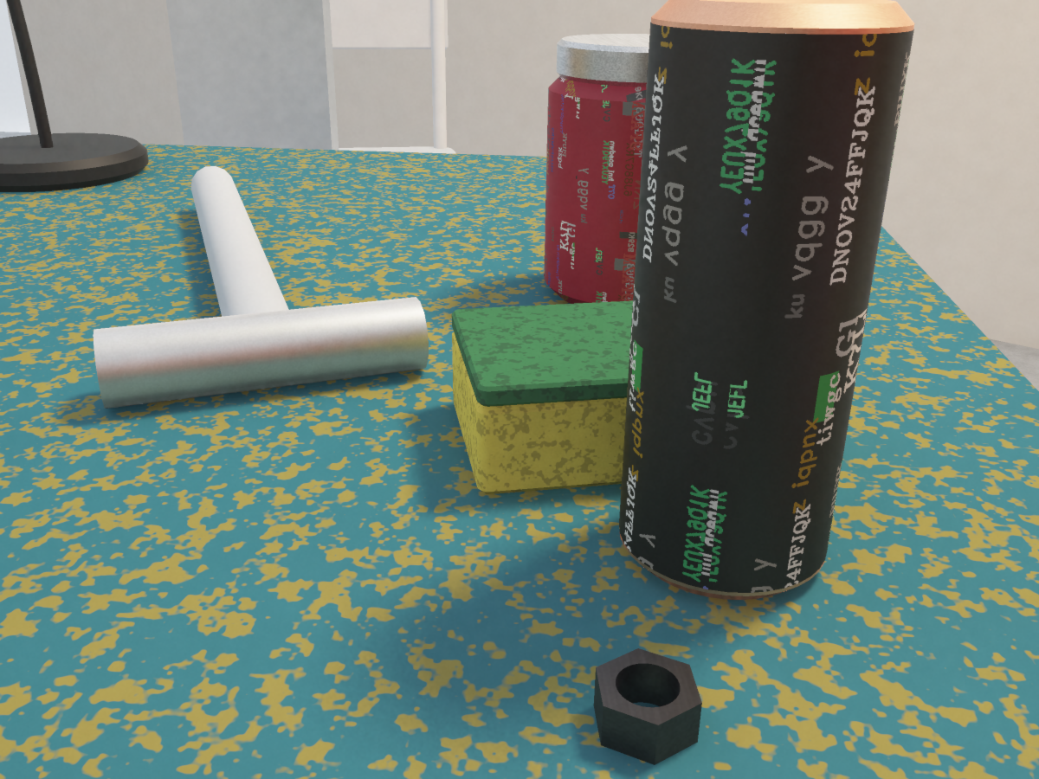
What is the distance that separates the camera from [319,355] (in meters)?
0.336

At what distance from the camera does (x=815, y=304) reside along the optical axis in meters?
0.201

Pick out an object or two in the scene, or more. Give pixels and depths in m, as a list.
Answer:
- hammer [254, 327]: 0.332 m
- can [753, 280]: 0.199 m

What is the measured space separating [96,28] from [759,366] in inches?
177.97

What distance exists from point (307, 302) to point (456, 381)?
140mm

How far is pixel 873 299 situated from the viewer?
1.458 ft

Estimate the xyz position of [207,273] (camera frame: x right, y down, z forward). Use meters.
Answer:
(-0.150, -0.056, 0.468)

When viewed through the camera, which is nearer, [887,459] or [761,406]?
[761,406]

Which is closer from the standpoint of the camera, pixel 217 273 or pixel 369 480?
pixel 369 480

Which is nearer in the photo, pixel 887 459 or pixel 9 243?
pixel 887 459

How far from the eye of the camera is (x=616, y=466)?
281 millimetres

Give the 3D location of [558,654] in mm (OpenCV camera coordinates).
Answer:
(9, 59, 216)

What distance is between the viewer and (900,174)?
2.354 m

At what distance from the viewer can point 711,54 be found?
18.6 cm

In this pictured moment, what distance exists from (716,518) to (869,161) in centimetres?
8.4

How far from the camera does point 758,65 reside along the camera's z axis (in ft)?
0.599

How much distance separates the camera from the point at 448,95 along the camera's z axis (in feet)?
10.125

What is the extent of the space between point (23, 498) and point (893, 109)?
0.245 meters
